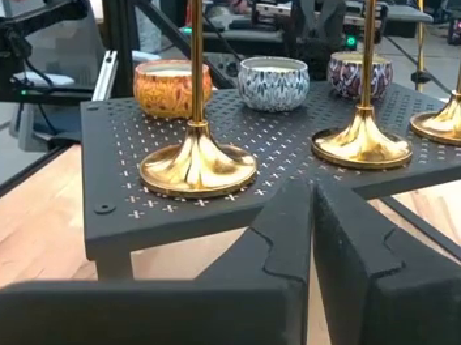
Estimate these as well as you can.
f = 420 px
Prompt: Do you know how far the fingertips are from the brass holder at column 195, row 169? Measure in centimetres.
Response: Around 12.8cm to the brass holder at column 195, row 169.

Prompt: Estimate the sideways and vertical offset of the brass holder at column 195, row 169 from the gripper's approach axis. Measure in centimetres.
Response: Move the gripper 5.2cm left and 4.8cm down.

